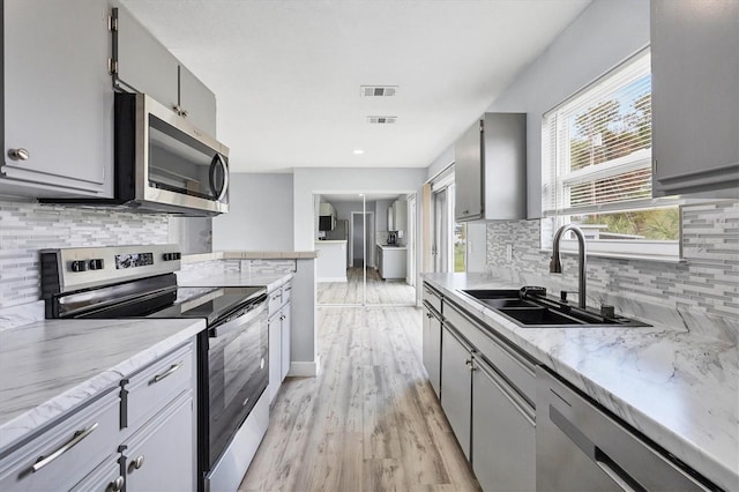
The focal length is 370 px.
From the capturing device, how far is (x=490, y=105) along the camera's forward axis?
11.0 ft

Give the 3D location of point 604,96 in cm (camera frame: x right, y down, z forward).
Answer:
(120, -76, 187)

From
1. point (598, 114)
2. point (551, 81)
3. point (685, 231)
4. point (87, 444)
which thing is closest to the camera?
point (87, 444)

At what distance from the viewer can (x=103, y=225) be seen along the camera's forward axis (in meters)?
1.81

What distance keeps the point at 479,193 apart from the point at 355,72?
1.26m

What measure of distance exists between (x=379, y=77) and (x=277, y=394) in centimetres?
253

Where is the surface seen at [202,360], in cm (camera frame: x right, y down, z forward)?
(-65, 45, 143)

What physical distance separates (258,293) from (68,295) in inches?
34.2

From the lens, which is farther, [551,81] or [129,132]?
[551,81]

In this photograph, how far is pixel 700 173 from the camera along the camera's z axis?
86 cm

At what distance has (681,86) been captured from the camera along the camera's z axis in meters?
0.91

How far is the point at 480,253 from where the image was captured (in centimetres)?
358

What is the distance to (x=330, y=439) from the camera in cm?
222

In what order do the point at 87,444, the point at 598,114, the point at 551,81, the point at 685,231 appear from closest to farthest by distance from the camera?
the point at 87,444
the point at 685,231
the point at 598,114
the point at 551,81

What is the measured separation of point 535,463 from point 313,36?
7.76ft

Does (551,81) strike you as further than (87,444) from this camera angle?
Yes

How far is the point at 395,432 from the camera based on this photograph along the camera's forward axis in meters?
2.30

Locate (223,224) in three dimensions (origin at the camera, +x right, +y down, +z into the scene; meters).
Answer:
(-2.81, -0.41, 7.06)

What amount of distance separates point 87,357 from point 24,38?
3.06 feet

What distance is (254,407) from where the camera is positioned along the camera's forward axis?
203cm

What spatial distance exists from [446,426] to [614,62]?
2.22 m

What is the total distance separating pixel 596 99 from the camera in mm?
1931

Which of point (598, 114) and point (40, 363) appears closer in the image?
point (40, 363)
